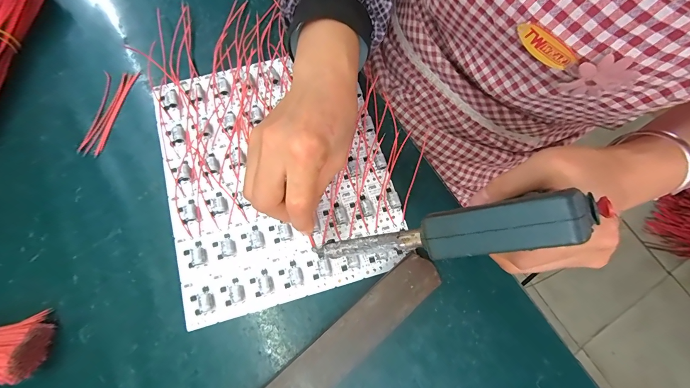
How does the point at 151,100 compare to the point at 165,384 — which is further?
the point at 151,100

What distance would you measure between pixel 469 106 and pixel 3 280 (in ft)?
1.56

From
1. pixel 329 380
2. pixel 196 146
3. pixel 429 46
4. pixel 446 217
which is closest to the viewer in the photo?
pixel 446 217

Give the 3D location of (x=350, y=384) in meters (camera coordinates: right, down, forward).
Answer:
(0.004, 0.152, 0.244)

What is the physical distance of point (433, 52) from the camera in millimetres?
325

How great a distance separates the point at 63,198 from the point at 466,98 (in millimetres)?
415

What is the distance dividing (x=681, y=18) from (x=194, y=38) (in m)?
0.39

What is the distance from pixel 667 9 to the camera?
6.16 inches

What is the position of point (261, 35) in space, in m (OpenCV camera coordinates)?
(-0.089, -0.168, 0.323)

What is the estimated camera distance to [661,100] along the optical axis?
202 mm

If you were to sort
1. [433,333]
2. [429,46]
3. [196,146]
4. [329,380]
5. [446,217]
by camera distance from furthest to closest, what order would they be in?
[429,46] > [196,146] > [433,333] > [329,380] > [446,217]

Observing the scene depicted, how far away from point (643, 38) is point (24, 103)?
0.52 m

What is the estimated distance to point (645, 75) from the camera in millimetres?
185

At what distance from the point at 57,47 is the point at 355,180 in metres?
0.36

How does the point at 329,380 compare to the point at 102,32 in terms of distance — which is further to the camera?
the point at 102,32

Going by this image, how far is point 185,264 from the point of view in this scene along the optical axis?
0.27 meters

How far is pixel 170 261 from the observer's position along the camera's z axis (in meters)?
0.27

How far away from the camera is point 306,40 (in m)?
0.26

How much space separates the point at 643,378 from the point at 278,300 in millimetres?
1250

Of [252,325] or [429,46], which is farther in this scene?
[429,46]

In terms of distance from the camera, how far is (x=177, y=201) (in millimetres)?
280

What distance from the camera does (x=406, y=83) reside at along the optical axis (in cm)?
36.6

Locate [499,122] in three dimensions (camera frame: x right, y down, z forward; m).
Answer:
(0.172, -0.080, 0.339)
